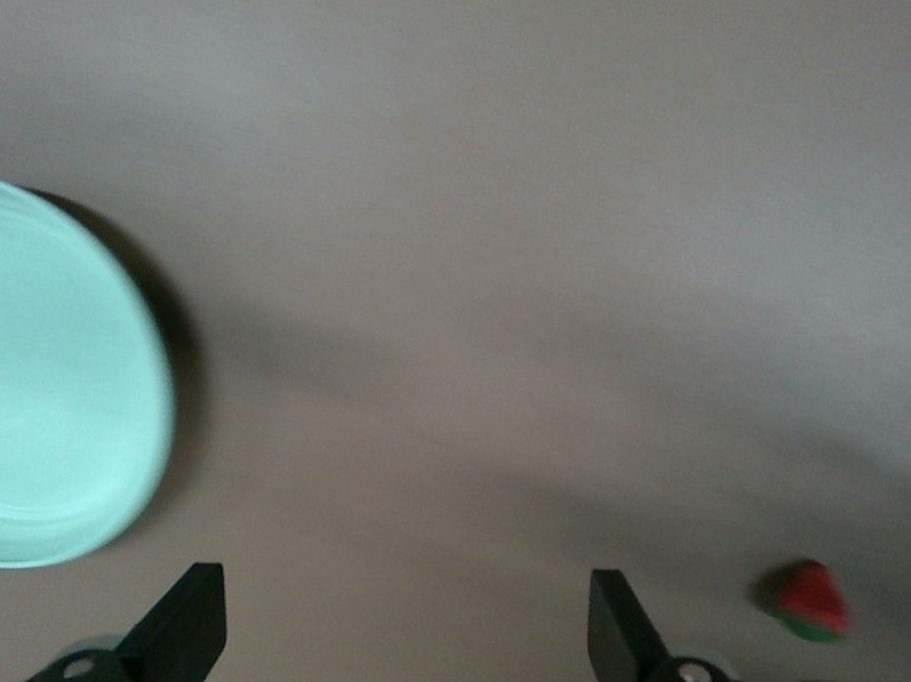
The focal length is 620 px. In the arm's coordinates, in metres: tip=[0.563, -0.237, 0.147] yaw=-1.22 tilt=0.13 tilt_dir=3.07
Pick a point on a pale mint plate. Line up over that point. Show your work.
Pale mint plate: at (52, 401)
Spot straight below the gripper: (442, 429)
Error right in the image: about -0.200 m
Error up in the image: about 0.018 m
Image right, in the arm's axes = (cos(yaw), sin(yaw)) = (cos(-1.22), sin(-1.22)) = (0.344, -0.939)
Image up, in the arm's axes = (-sin(yaw), cos(yaw)) = (0.939, 0.344)
Move = error right * image right + error up * image up = -0.200 * (0.344, -0.939) + 0.018 * (0.939, 0.344) = (-0.052, 0.194) m
Target = tip + move = (0.563, -0.237) + (-0.052, 0.194) = (0.511, -0.043) m
Distance to move = sqrt((-0.052)^2 + 0.194^2) = 0.201 m
Lined up to begin with (within 0.02 m)? 0.201 >= 0.02, so no
